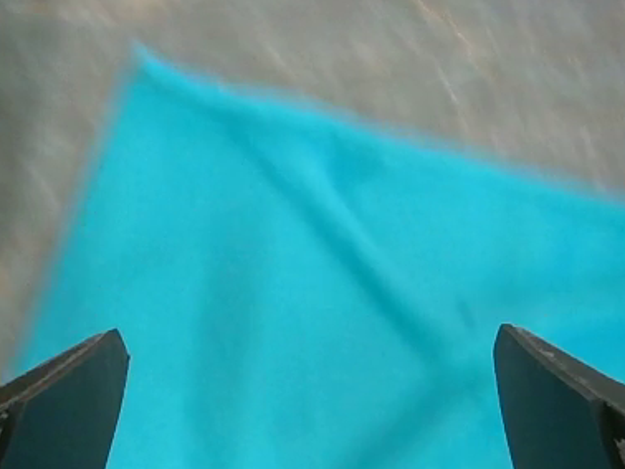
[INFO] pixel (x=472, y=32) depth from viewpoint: 38.2 cm
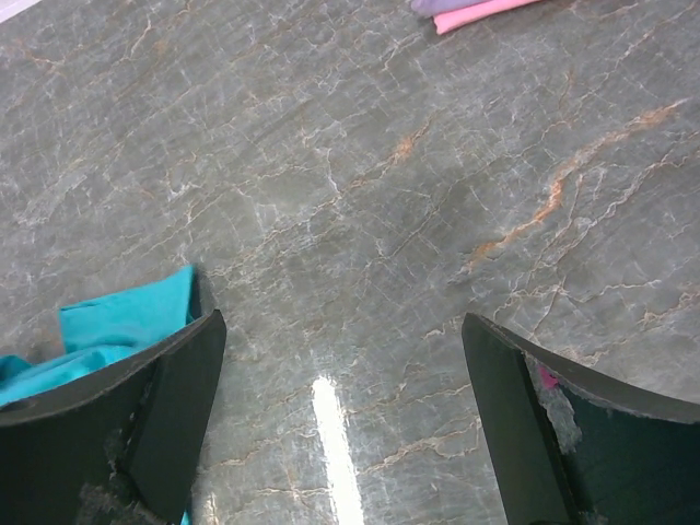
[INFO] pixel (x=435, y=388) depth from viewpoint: 29.2 cm
